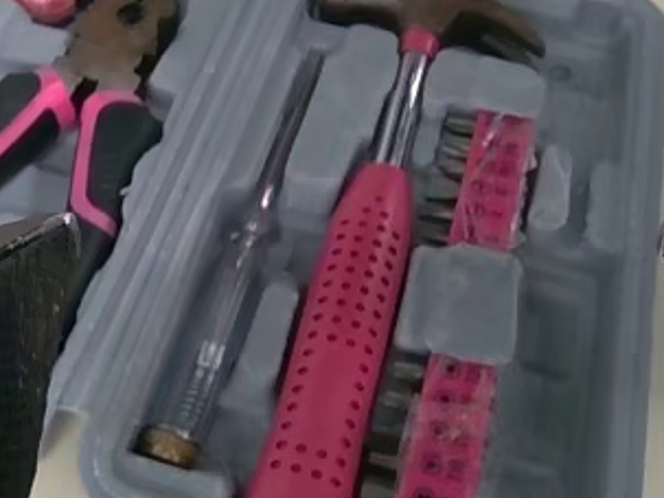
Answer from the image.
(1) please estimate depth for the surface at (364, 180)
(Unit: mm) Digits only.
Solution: 236
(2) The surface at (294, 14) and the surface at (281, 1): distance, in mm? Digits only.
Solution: 7
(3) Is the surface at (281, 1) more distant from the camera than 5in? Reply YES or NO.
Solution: YES
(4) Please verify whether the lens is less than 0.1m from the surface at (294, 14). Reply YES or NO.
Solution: NO
